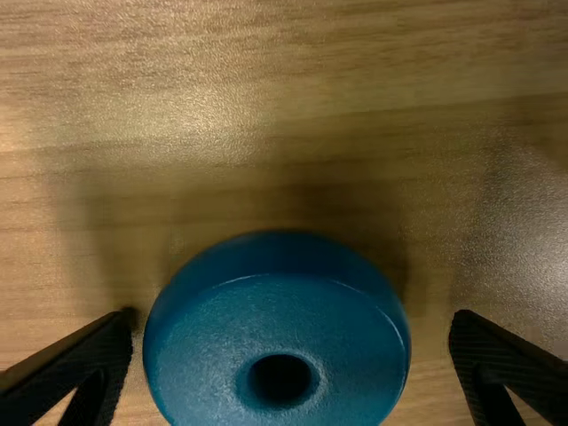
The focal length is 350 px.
From where this photo was taken, how far away is pixel (354,394)? Round it.
3 in.

In terms of distance to the camera, which is greater: pixel (69,390) or pixel (482,287)?
Pixel (482,287).

Pixel (541,281): more than 5 in from the lens or not?
Nope.

